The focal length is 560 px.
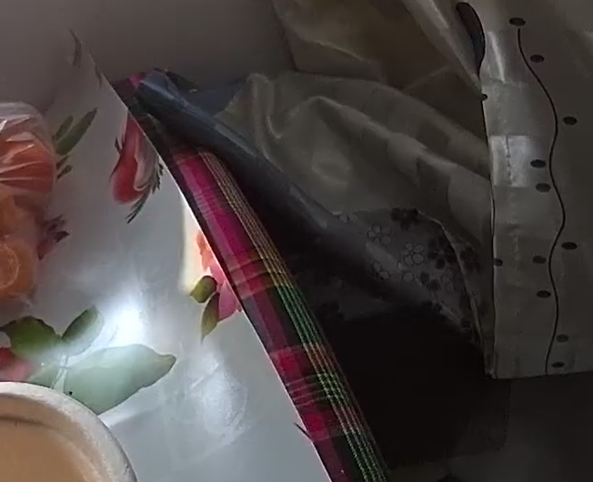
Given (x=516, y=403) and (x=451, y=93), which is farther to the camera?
(x=451, y=93)

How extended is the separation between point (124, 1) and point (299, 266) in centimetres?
29.9

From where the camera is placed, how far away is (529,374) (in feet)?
1.148

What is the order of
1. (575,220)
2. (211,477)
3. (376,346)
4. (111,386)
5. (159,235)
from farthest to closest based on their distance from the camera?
(376,346), (575,220), (159,235), (111,386), (211,477)

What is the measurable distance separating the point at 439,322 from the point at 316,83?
0.813 feet

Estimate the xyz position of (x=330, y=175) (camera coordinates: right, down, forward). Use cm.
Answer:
(3.0, -5.5, 46.5)

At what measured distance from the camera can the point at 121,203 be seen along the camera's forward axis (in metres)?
0.296

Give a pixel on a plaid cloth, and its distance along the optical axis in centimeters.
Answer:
[309, 358], 19.4 centimeters

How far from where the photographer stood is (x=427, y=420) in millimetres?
409

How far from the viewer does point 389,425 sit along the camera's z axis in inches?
16.08

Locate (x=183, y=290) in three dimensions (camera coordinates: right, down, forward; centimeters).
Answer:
(-4.6, 2.0, 22.3)

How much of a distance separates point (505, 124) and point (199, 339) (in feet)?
0.769

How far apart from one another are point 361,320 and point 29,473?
0.924ft

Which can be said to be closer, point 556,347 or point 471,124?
point 556,347

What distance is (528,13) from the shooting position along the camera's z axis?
0.954 feet

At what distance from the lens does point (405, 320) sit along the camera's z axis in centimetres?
40.2

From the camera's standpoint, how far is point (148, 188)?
0.275m

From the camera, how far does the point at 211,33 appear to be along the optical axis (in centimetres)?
51.6
